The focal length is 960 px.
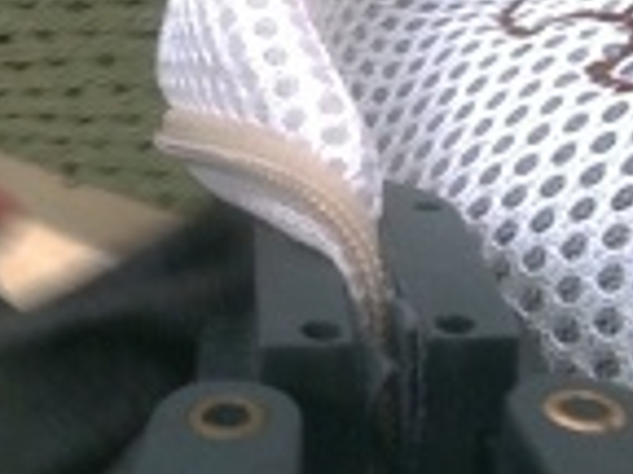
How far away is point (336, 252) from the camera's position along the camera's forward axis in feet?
0.31

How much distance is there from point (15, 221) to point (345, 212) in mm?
261

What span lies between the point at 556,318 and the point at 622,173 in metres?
0.02

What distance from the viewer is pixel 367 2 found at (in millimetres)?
163

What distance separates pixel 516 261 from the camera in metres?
0.13

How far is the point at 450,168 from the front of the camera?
15.0cm

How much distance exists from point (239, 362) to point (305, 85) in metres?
0.04

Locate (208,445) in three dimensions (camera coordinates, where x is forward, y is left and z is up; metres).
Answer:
(0.068, 0.008, -0.015)

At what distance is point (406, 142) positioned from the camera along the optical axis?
157mm

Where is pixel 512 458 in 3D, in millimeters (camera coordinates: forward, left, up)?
(72, -14, -16)

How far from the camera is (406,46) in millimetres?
166

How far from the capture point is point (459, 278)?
88 mm

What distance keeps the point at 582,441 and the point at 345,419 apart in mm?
20

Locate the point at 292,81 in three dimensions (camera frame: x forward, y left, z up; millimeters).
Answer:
(108, 3, 18)

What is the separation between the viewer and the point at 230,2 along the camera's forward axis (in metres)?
0.12

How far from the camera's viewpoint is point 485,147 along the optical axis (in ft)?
0.49
